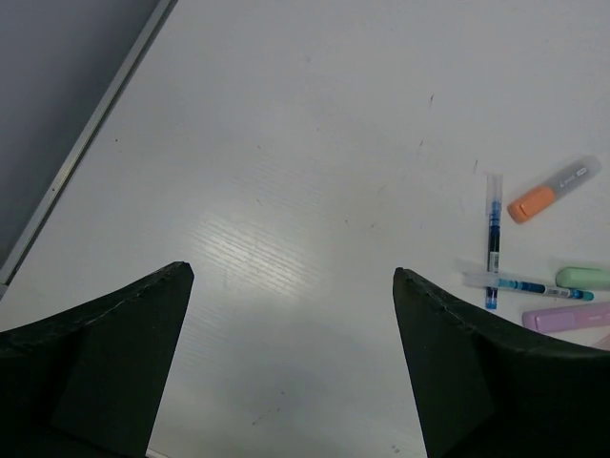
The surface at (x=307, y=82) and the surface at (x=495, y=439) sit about 38.6 cm from each other.
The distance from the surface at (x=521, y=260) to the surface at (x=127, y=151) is 41.8 cm.
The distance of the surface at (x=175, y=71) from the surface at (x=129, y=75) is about 5.0 cm.
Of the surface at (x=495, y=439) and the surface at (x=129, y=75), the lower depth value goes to the surface at (x=495, y=439).
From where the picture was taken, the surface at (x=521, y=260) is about 38.6 cm away.
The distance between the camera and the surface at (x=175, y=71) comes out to 39.0 cm.
